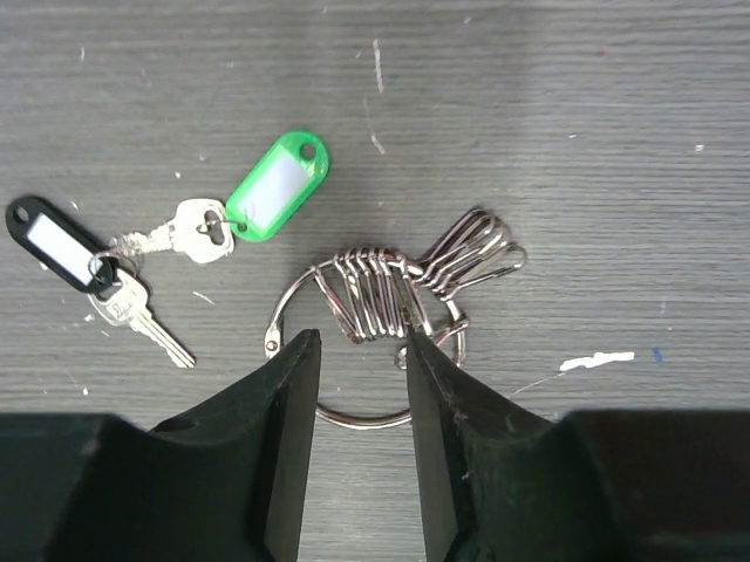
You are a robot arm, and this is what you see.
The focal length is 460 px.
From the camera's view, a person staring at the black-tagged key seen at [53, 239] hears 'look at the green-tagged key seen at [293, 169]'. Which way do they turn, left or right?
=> right
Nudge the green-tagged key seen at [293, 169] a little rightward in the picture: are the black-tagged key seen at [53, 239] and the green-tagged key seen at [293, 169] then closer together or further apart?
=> further apart
